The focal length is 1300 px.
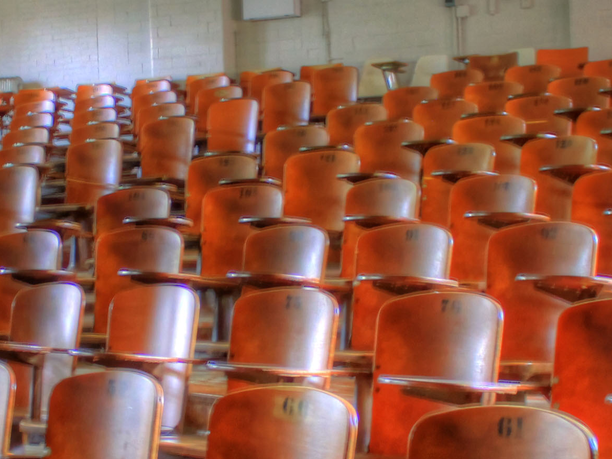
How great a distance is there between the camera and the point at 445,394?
114 inches

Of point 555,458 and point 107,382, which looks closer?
point 555,458

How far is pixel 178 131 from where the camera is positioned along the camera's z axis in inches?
275

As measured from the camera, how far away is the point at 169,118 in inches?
281

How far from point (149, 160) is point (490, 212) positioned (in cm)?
295

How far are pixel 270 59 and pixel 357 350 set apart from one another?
320 inches

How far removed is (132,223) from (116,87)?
20.3 feet

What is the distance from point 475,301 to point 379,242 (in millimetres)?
976

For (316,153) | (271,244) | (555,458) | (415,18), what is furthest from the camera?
(415,18)

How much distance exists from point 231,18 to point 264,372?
358 inches

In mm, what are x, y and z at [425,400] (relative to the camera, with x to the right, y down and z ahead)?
(309, 448, 3427)

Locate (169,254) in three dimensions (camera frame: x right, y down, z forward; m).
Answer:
(-0.49, 0.09, 4.59)

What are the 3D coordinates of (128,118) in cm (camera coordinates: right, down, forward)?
(-129, -80, 936)

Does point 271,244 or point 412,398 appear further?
point 271,244

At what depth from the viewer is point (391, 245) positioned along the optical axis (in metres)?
4.24

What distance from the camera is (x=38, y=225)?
5483mm

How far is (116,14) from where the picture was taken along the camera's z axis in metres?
12.6

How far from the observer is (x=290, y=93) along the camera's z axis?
8.00 metres

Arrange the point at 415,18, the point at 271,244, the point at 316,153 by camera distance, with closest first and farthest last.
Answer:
the point at 271,244 < the point at 316,153 < the point at 415,18

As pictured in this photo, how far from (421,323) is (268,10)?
895 cm

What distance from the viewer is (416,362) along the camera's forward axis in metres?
3.32

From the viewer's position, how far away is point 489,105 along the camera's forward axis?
767 centimetres
